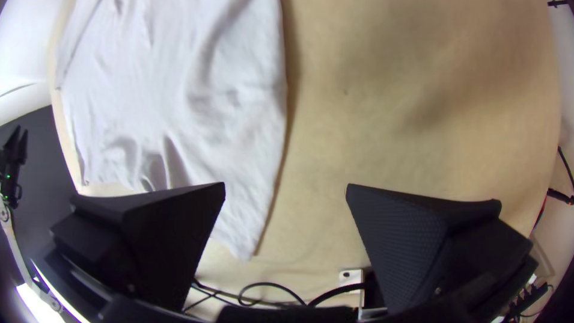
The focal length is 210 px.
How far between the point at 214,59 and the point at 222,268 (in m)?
0.28

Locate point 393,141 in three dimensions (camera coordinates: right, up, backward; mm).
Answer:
(78, 13, -137)

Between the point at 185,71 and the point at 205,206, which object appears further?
the point at 185,71

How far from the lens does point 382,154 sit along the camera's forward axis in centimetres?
14.3

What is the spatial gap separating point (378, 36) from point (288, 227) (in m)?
0.18

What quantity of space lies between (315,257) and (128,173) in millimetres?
278

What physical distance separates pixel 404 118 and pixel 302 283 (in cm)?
22.5

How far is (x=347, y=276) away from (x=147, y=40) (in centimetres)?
33.5

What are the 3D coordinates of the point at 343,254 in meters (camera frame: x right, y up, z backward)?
(0.058, -0.099, -0.195)

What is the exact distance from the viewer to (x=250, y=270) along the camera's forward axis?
25.0 cm

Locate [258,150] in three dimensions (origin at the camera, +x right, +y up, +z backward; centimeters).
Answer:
(-2.3, 0.9, -16.8)

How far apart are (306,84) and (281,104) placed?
0.02 m

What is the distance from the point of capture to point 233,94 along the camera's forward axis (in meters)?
0.15

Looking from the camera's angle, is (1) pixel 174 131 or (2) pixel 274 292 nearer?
(1) pixel 174 131

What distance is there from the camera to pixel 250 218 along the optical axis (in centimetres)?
20.2

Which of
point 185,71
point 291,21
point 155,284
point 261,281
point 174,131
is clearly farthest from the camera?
point 261,281

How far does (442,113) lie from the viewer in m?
0.12

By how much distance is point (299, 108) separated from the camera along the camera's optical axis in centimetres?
14.5

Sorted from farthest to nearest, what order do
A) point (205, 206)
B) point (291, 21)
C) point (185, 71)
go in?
point (185, 71) → point (291, 21) → point (205, 206)

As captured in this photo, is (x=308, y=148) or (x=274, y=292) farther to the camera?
(x=274, y=292)

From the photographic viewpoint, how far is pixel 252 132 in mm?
162

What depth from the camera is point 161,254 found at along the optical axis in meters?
0.06

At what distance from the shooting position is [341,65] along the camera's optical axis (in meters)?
0.12
